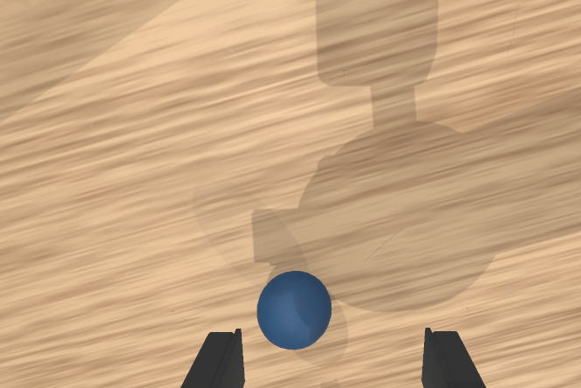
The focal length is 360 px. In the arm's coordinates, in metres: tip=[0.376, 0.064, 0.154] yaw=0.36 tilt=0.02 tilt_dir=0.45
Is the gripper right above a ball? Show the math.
Ball: pixel (294, 310)
Spot straight below the gripper: (330, 251)
Gap right in the image ≈ -0.015 m
Gap up in the image ≈ -0.011 m
Image right, in the arm's axes = (cos(yaw), sin(yaw)) = (cos(0.36), sin(0.36)) = (0.936, 0.352)
Image up, in the arm's axes = (-sin(yaw), cos(yaw)) = (-0.352, 0.936)
Move = gap right * image right + gap up * image up = -0.015 * (0.936, 0.352) + (-0.011) * (-0.352, 0.936) = (-0.010, -0.016) m
New position = tip + move = (0.376, 0.064) + (-0.010, -0.016) = (0.366, 0.048) m
Length of the move = sqrt((-0.010)^2 + (-0.016)^2) = 0.019 m
Lined up (within 0.02 m)? 0.019 < 0.02, so yes
